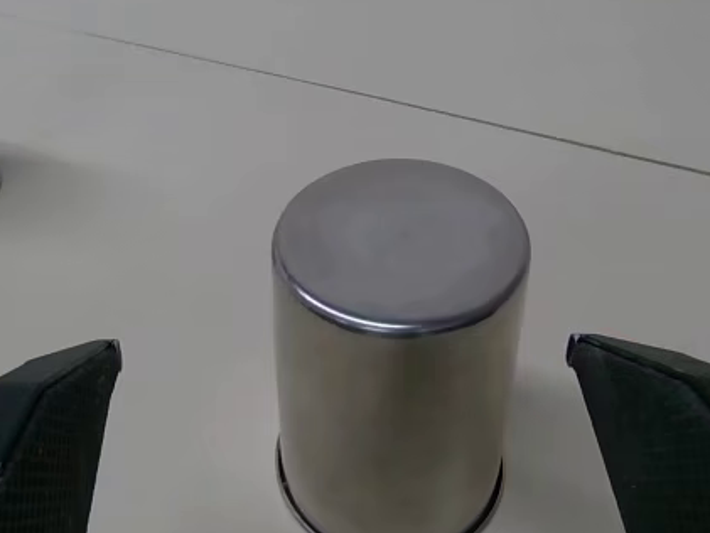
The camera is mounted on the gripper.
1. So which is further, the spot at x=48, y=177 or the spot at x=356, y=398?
spot at x=48, y=177
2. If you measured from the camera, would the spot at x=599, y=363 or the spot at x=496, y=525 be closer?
spot at x=599, y=363
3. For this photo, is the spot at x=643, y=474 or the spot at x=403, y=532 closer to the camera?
spot at x=643, y=474
